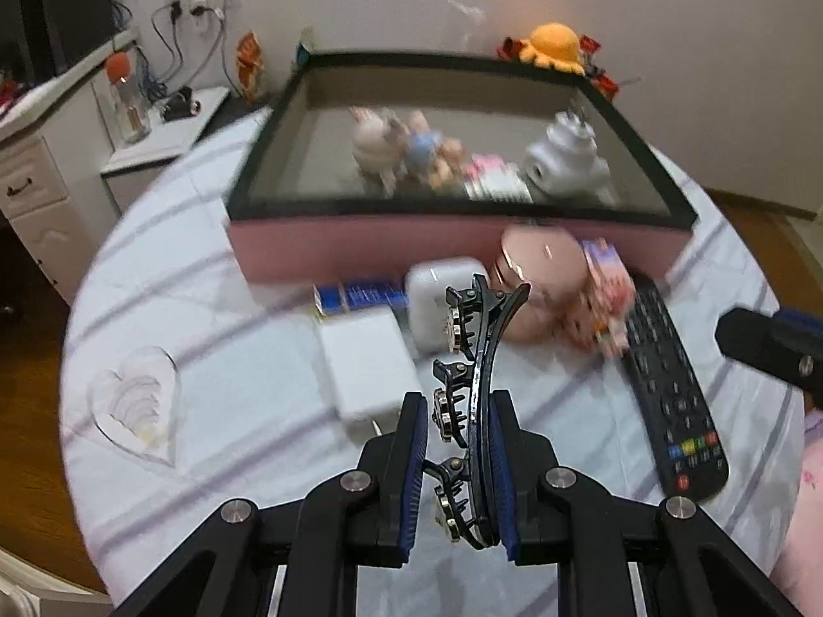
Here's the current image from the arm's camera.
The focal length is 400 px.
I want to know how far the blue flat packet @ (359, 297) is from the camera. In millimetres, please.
~206 millimetres.
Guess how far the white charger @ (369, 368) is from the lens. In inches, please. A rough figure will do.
~7 inches.
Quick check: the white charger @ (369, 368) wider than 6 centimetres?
No.
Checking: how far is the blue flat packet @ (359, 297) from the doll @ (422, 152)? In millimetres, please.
~112 millimetres.
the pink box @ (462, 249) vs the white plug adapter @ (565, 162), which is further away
The white plug adapter.
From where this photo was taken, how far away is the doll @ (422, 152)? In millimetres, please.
~251 millimetres.
